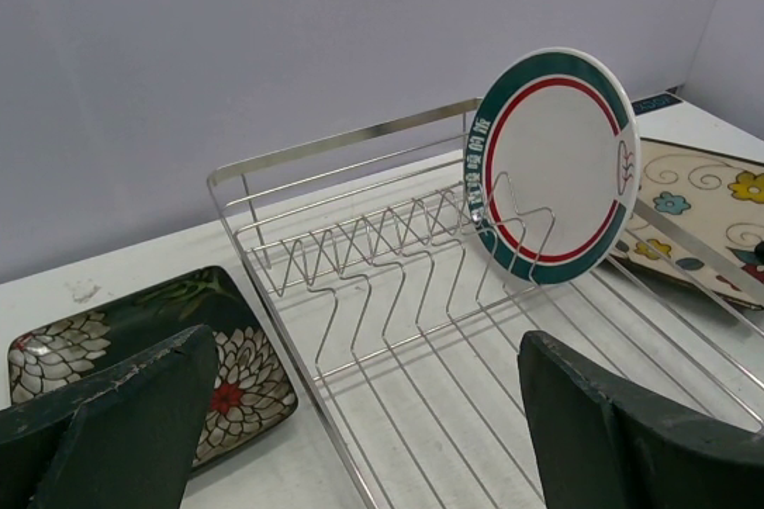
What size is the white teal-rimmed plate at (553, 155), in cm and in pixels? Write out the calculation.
Actual size ≈ 19.4 cm
Edge pixels: (552, 49), (552, 283)
Apparent size = 283 - 49 = 234 px
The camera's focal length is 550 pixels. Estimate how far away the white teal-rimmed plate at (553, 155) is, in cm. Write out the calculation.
Distance from the camera = focal length × actual size / apparent size = 550 × 19.4 / 234 = 45.6 cm
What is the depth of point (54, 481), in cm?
7.9
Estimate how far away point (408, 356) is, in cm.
47.7
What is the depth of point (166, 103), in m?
0.518
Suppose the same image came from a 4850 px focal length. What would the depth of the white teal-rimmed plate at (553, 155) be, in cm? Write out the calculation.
Distance from the camera = focal length × actual size / apparent size = 4850 × 19.4 / 234 = 402.1 cm
